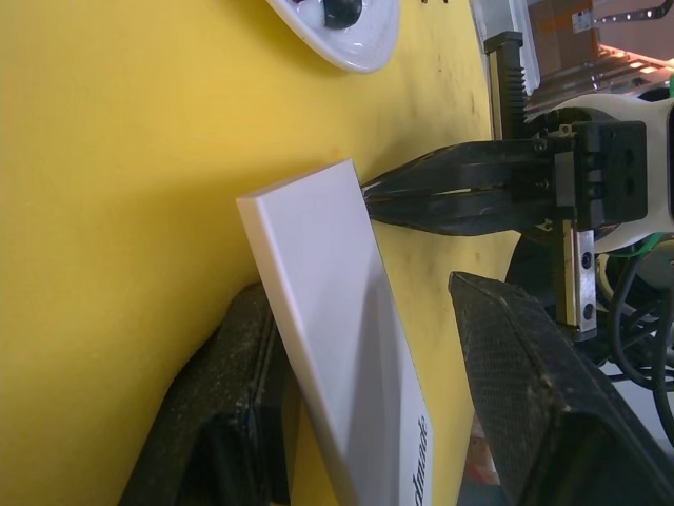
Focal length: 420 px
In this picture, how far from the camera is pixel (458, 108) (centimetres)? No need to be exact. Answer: 26 centimetres
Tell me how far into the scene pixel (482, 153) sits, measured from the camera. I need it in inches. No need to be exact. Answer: 5 inches
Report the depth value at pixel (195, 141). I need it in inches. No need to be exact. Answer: 3 inches
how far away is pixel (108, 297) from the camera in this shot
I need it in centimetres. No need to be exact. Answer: 6 centimetres
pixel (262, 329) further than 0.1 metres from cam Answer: Nope
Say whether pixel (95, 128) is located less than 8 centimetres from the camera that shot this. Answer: Yep
